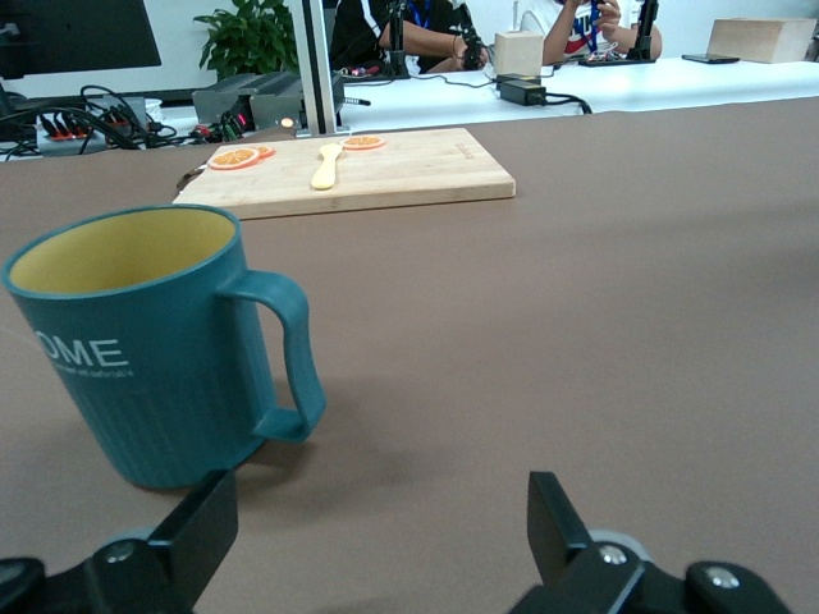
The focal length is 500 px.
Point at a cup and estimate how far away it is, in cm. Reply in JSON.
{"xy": [137, 299], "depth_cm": 16.0}
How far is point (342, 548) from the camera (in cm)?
18.3
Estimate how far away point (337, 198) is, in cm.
46.8
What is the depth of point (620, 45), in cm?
148.4
